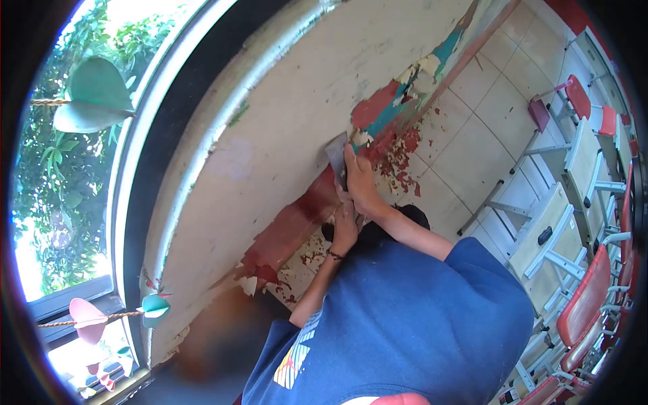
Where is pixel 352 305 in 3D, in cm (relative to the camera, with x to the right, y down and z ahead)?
(3.1, 15.0, 27.6)

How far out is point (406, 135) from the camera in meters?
1.33

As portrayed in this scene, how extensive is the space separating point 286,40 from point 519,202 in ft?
5.76

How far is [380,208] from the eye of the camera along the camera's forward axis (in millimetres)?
364

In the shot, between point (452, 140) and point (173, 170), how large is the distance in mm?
1615

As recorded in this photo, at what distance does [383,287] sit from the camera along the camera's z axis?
0.861 ft

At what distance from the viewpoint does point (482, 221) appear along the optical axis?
1.23 meters

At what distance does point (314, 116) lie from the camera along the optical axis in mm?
219

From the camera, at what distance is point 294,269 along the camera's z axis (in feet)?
5.51

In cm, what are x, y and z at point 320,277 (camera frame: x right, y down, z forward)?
(-2.3, 16.4, 43.6)

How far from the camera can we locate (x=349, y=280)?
0.35 metres

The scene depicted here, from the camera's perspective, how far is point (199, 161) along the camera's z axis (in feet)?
0.44

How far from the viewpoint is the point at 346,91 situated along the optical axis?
0.754 feet

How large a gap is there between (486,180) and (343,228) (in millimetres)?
1423

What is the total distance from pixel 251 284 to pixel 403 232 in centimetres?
53.8

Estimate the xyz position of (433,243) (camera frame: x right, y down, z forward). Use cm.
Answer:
(20.3, 8.0, 36.8)
